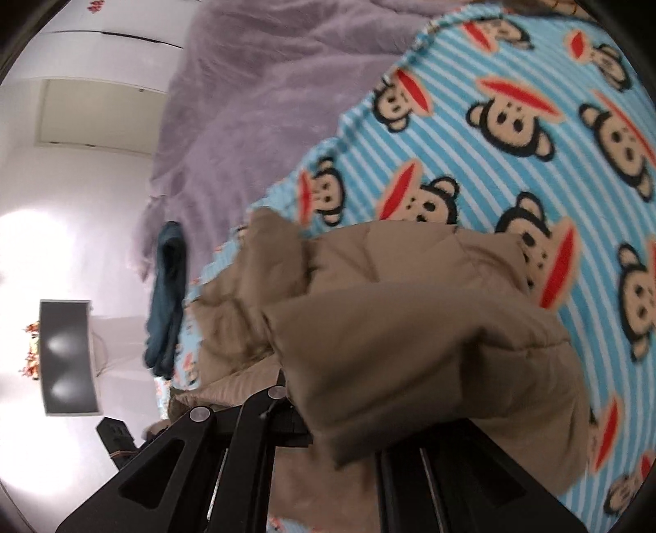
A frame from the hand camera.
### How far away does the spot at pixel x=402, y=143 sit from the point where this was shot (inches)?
Depth: 8.2 in.

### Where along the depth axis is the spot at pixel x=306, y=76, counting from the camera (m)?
Maybe 0.304 m.

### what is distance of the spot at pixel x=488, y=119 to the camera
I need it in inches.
It's roughly 5.5 in from the lens.

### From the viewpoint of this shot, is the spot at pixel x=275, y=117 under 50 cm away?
Yes.

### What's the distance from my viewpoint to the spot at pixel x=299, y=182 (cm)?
That's 29.1 cm.

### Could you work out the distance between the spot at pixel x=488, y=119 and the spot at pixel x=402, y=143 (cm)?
Looks like 8.8 cm.

